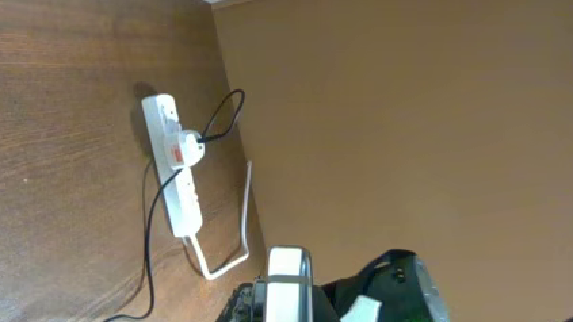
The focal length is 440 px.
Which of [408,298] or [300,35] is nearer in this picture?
[408,298]

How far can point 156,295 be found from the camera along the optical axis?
563 millimetres

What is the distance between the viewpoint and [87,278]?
1.465ft

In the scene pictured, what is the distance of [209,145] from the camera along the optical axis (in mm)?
821

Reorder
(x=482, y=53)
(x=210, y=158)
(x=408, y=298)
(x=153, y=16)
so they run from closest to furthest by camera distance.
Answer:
(x=408, y=298), (x=153, y=16), (x=210, y=158), (x=482, y=53)

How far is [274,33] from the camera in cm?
96.2

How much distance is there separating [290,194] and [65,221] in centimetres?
62.9

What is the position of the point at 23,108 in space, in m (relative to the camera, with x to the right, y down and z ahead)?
(-0.242, -0.048, 0.402)

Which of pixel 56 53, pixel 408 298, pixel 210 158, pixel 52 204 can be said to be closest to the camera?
pixel 408 298

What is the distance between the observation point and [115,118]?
54.4cm

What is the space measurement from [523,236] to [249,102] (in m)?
0.651

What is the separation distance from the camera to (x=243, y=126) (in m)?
1.016

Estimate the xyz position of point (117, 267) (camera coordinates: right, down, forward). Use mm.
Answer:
(-190, 119, 496)

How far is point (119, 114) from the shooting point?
0.553 metres

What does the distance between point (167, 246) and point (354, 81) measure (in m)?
0.534

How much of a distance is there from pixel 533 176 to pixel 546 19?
30.9cm

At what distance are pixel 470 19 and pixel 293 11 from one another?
0.363m

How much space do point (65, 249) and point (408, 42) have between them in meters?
0.741

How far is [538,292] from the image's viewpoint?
919mm

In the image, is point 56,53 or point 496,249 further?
point 496,249

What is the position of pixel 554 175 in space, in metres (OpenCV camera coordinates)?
(0.538, 0.028, 0.875)

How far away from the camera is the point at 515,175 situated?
35.17 inches

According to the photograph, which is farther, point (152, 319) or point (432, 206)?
point (432, 206)
